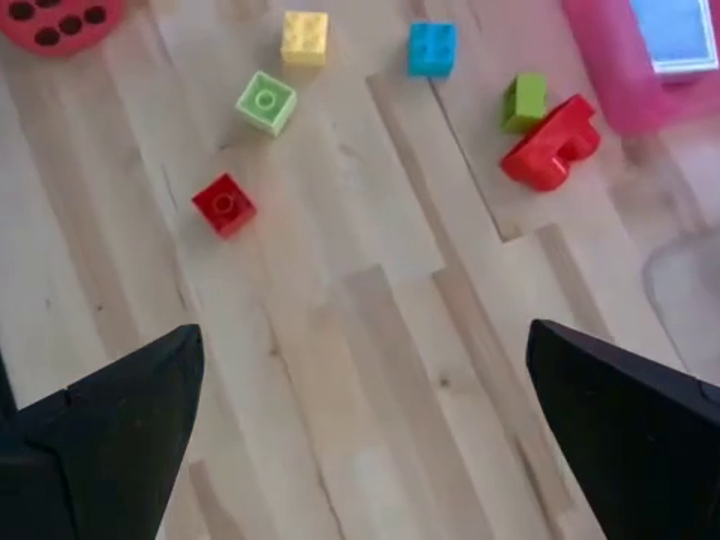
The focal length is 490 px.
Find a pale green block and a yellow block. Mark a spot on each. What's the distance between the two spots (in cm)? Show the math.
Pale green block: pixel (267, 99), depth ≈ 34.9 cm
Yellow block: pixel (305, 23), depth ≈ 35.4 cm
Gap across the image ≈ 6.4 cm
Depth gap = 35.4 − 34.9 = 0.5 cm
Straight-line distance = √(gap across the image² + depth gap²) = √(6.4² + 0.5²) = 6.4 cm
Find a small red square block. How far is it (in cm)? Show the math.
Location: (224, 204)
Opposite edges: (210, 186), (241, 226)
Size in pixels = √((241 − 210)² + (226 − 186)²) = 51 px
True size ≈ 3.5 cm
Depth = focal length × true size ÷ size in pixels = 490 × 3.5 ÷ 51 = 33.6 cm
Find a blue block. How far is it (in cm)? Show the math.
Location: (434, 42)
Opposite edges: (408, 50), (456, 50)
Size in pixels = 456 − 408 = 48 px
True size ≈ 3.4 cm
Depth = focal length × true size ÷ size in pixels = 490 × 3.4 ÷ 48 = 34.7 cm
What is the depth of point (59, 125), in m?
0.37
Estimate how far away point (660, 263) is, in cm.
34.8
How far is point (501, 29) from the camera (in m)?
0.37
